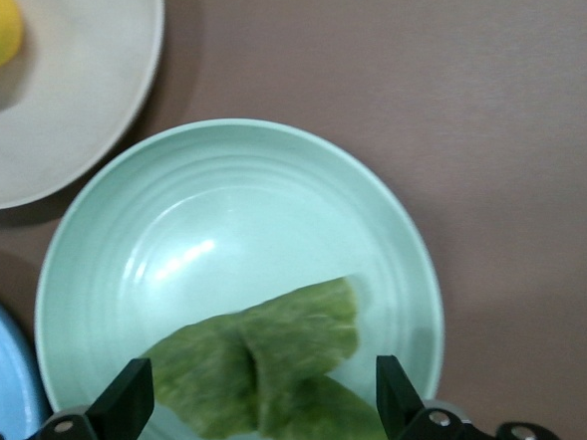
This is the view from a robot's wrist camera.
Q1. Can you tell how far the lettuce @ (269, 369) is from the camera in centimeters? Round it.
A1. 18 cm

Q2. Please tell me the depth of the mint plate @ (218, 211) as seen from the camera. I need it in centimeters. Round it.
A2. 20 cm

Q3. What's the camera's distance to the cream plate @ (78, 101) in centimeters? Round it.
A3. 21 cm

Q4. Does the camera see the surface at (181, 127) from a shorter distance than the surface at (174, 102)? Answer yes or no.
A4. Yes

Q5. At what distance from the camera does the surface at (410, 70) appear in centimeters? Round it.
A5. 20 cm

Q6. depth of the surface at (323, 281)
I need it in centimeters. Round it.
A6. 19 cm

